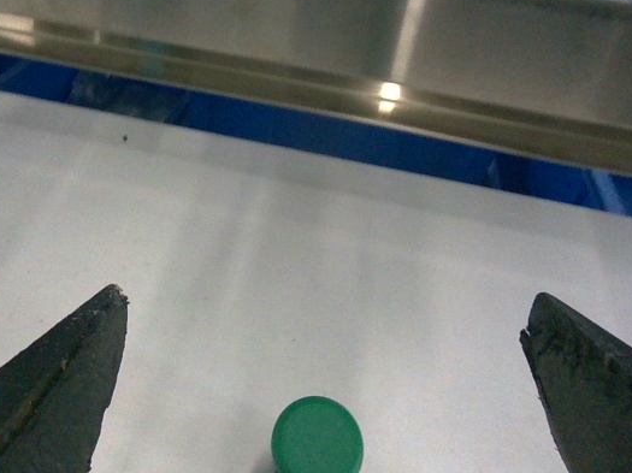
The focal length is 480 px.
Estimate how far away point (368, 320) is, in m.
0.31
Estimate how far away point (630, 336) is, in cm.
31.3
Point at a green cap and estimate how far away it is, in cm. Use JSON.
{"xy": [317, 435], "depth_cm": 19.1}
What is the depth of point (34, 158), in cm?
37.8
